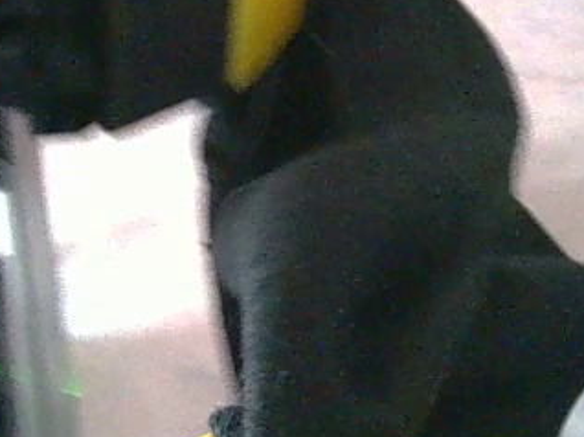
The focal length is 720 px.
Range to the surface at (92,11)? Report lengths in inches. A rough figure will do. 7 in.
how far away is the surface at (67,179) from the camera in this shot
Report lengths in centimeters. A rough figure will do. 52 cm.
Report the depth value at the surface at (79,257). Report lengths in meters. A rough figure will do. 0.48 m.
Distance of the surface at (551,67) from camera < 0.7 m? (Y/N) Y.
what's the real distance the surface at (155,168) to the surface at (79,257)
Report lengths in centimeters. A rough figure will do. 8 cm.
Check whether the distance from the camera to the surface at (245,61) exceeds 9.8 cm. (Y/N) Y.
